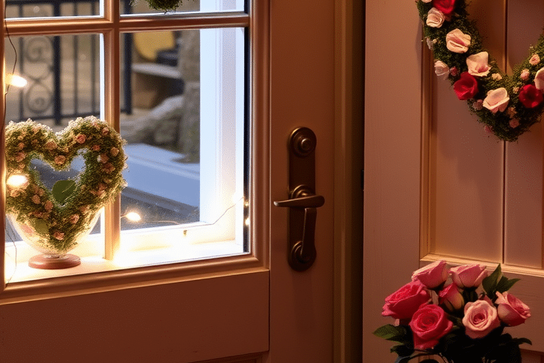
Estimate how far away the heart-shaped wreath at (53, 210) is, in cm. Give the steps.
Endpoints: (66, 126), (65, 254)
Real span ≈ 24.1 cm
Apparent span = √((66 - 65)² + (254 - 126)²) = 128 px
Focal length ≈ 980 px
Depth = focal length × real span / apparent span = 980 × 24.1 / 128 = 184.5 cm
